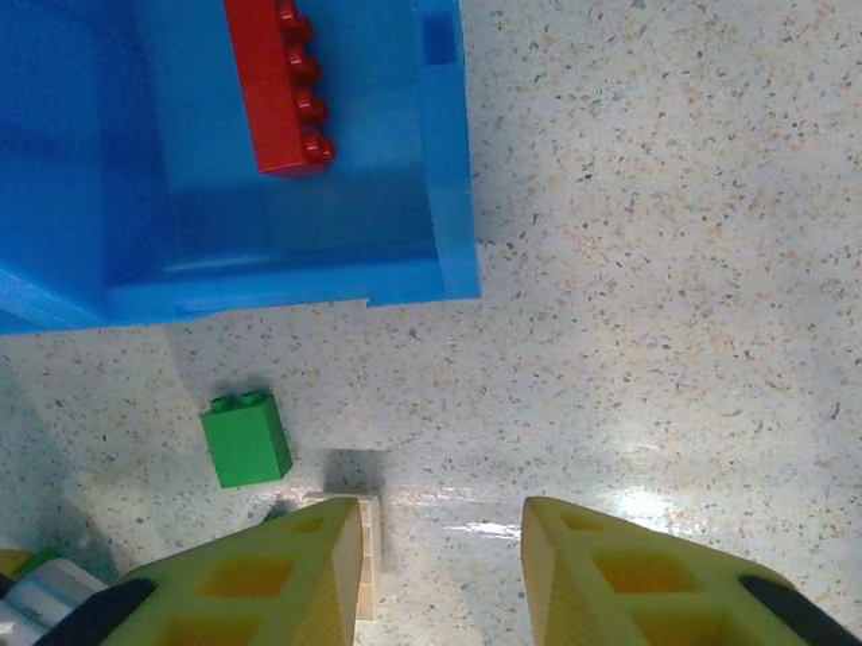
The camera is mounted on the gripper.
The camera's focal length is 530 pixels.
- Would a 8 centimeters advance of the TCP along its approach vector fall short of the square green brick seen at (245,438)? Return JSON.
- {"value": true}
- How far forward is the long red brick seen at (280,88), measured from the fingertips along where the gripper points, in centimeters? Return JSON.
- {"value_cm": 14.5}
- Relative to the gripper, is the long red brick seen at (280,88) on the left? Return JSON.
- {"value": true}
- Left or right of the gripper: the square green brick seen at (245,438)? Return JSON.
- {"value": "left"}
